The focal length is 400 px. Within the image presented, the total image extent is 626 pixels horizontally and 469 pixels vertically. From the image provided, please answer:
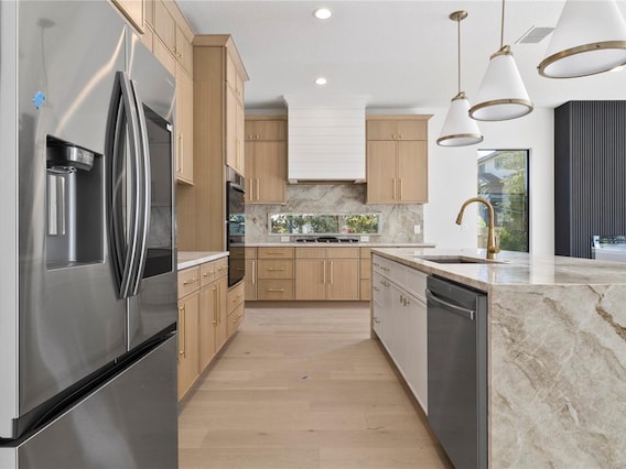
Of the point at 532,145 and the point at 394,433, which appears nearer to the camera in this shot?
the point at 394,433

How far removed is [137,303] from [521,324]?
3.87 ft

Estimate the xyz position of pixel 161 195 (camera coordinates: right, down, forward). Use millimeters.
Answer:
(-522, -135, 1382)

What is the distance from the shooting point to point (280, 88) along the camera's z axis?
4992mm

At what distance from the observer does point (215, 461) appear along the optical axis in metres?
1.80

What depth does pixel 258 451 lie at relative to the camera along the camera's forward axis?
1.88m

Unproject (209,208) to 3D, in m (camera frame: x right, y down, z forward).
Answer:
(-0.87, -0.22, 3.38)

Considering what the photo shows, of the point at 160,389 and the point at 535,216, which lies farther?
the point at 535,216

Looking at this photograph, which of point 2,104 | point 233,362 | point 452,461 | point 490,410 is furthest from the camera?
point 233,362

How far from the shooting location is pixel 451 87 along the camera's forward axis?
494 cm

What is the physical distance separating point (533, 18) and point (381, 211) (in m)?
3.08

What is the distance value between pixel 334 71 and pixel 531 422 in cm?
399

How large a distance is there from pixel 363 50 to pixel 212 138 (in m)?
1.72

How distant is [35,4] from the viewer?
30.8 inches

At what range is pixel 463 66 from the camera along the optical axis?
426 centimetres

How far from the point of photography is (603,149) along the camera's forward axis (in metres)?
5.48

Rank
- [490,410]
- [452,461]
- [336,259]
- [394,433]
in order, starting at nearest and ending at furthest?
[490,410]
[452,461]
[394,433]
[336,259]

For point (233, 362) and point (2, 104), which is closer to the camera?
point (2, 104)

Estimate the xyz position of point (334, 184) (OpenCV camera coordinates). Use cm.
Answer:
(32, -74, 592)

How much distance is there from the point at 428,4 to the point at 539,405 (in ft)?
9.62

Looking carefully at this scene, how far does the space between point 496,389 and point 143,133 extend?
1.31 metres

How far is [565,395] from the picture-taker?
4.10 feet

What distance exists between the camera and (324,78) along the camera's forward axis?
15.2 feet
